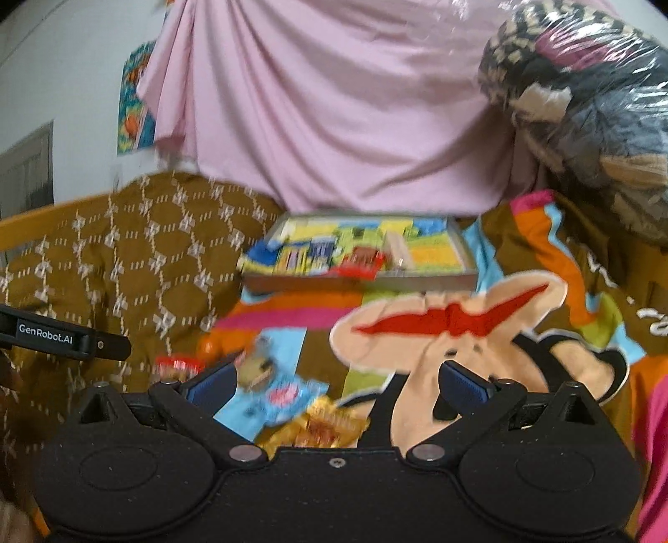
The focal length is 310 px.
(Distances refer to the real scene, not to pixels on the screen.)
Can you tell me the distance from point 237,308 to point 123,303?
0.603 ft

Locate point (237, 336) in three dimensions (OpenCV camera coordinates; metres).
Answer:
(-0.135, 0.065, 0.400)

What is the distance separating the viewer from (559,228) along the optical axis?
0.429 meters

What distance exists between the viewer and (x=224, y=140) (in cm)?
63.9

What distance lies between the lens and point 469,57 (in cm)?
52.1

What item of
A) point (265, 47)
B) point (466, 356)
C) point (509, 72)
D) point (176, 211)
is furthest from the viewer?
point (265, 47)

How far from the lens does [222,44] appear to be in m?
0.545

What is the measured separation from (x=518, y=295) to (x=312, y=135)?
1.757 ft

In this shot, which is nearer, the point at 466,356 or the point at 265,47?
the point at 466,356

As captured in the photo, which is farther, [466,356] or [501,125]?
[501,125]

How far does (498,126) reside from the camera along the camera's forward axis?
586 mm

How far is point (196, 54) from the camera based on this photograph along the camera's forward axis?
0.564 meters

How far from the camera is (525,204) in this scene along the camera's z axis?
45.9 cm

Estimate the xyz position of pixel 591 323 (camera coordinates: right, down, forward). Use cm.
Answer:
(31.1, 4.4, 28.7)

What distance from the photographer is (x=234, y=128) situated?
0.627 metres

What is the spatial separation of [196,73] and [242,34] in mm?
154

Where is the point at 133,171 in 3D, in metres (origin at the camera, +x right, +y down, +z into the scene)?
(-0.634, -0.361, 0.768)

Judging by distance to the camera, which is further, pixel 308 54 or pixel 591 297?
pixel 308 54

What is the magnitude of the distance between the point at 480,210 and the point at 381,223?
0.711 ft

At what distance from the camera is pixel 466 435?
0.061 metres

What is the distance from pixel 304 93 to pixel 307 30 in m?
0.173

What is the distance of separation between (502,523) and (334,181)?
26.01 inches

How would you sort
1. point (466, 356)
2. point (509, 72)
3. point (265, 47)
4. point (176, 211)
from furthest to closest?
point (265, 47) > point (176, 211) > point (509, 72) > point (466, 356)
